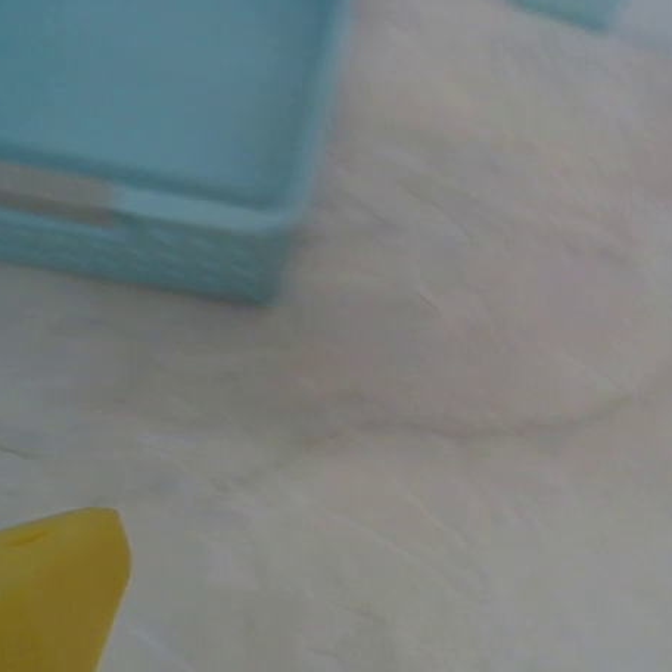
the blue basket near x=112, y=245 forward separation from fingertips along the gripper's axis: 15.6 centimeters
